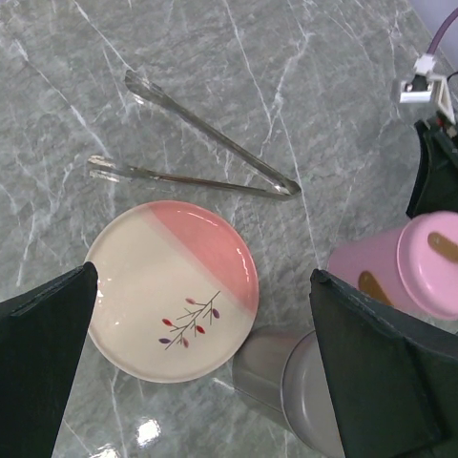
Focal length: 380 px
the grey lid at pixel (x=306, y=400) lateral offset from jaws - 76 mm right
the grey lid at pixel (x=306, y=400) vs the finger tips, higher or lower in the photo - lower
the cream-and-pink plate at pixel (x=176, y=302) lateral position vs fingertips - 43 mm left
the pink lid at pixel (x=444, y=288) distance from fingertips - 297 mm
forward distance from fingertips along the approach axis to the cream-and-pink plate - 132 mm
